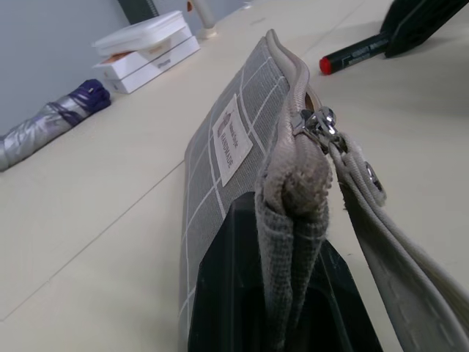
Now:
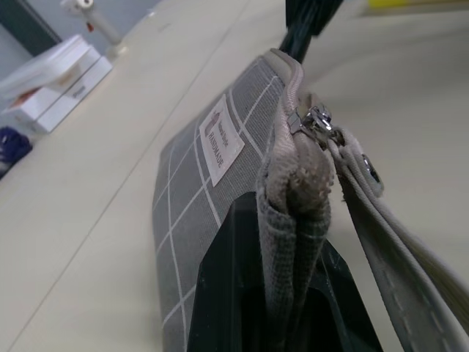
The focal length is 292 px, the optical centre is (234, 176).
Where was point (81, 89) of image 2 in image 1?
[167, 61]
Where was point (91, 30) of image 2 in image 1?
[189, 9]
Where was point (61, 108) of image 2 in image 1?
[144, 75]
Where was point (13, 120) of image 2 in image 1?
[102, 75]
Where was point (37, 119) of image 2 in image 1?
[121, 79]
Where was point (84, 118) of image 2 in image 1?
[163, 88]
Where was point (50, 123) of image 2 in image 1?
[132, 85]
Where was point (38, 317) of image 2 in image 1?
[85, 250]
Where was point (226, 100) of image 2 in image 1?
moved
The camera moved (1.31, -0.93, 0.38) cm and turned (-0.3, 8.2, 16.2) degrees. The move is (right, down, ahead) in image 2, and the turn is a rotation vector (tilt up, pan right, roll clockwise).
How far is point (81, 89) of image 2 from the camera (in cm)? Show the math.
In image 1: (167, 61)
Lens distortion: small
Corrected for the turn = (167, 61) rotated by (0.3, -8.2, -16.2) degrees = (90, 84)
Parallax in x = 90 − 81 = 9 px, too small to triangulate
Depth by eye ≈ 51.0 cm
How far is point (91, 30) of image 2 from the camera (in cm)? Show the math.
In image 1: (189, 9)
Lens distortion: small
Corrected for the turn = (189, 9) rotated by (0.3, -8.2, -16.2) degrees = (97, 26)
Parallax in x = 97 − 91 = 6 px, too small to triangulate
Depth by eye ≈ 58.8 cm
